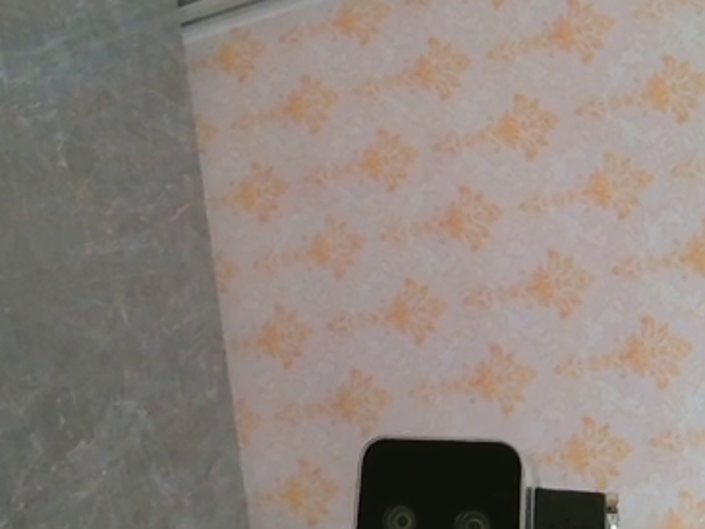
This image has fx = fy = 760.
From where the picture was taken, point column 279, row 244 is about 71 centimeters away.
The camera is separated from point column 597, row 182 by 66 centimeters.
The range from the camera to point column 335, row 373 is 68 centimeters.
Of point column 520, row 522 and point column 37, row 149, the more remote from the camera is point column 37, row 149.
The range from the camera to point column 12, row 27 is 43 centimeters.
Measured from the camera, point column 381, row 452 is 19 centimeters away.
The Euclidean distance from point column 12, row 27 to point column 335, row 373 measures 39 centimeters.
